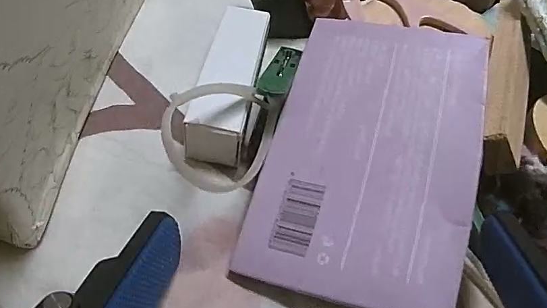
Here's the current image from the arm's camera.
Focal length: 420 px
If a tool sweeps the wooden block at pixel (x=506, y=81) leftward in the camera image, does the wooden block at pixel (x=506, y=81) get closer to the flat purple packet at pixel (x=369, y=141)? Yes.
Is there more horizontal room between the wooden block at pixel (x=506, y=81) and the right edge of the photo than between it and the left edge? No.
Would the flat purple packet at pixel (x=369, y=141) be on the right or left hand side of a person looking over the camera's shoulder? Right.
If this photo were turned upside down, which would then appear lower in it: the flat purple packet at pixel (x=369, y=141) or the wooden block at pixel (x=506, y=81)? The wooden block.
